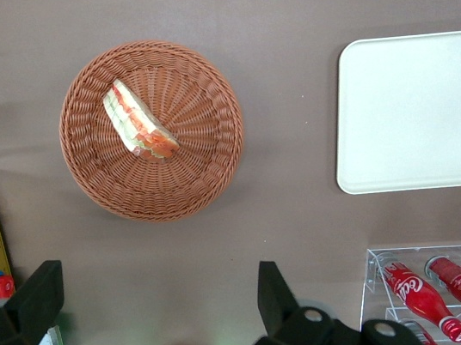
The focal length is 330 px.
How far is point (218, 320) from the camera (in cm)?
67.7
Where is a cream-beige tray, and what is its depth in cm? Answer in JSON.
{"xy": [402, 112], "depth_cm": 56.8}
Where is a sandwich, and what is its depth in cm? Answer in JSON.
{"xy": [139, 121], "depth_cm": 47.2}
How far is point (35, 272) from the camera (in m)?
0.133
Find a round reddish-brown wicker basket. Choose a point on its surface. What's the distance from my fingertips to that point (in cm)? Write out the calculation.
Where the fingertips would meet: pixel (163, 266), depth ≈ 16.3 cm
Round reddish-brown wicker basket: pixel (194, 181), depth ≈ 58.3 cm
Forward = object depth - fingertip depth = 58.3 - 16.3 = 42.0 cm
Right of the fingertips ≈ 2.4 cm
Down from the fingertips ≈ -1.5 cm
Straight-line distance = sqrt(forward^2 + right^2 + down^2) = sqrt(42.0^2 + 2.4^2 + (-1.5)^2) = 42.1 cm
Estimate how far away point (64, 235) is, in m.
0.637
